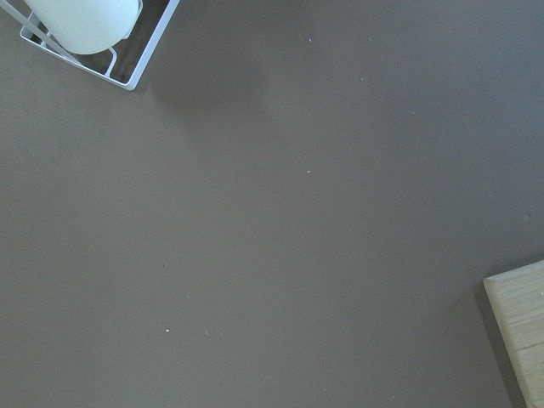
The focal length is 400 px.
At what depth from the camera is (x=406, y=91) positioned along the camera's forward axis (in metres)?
0.387

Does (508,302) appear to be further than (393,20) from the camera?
No

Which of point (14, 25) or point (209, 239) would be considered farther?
point (14, 25)

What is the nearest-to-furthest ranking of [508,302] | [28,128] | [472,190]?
[508,302] < [472,190] < [28,128]

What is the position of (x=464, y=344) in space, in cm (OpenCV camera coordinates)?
(17.6, 12.7, 36.2)

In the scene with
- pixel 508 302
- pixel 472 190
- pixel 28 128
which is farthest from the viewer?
pixel 28 128

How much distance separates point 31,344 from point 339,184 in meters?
0.341

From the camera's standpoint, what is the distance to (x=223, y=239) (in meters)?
0.385

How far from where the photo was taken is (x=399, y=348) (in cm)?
36.5

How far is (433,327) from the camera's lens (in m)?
0.365

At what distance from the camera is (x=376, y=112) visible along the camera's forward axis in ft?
1.268

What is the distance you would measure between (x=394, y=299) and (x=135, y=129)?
11.94 inches

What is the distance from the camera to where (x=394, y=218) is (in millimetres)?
376

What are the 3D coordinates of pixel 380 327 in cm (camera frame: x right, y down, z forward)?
(10.0, 11.3, 36.8)

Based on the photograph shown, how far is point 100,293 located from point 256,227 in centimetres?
16.6

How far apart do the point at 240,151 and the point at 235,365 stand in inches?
8.06

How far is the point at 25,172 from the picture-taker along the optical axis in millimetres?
403

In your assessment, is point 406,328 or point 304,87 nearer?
point 406,328

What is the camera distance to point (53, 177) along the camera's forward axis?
0.401 meters

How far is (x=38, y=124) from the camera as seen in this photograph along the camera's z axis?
1.335 feet

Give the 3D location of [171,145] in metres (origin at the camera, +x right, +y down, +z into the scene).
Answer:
(-0.101, -0.061, 0.396)

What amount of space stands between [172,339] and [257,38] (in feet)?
1.014

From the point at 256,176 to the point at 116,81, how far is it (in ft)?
0.551
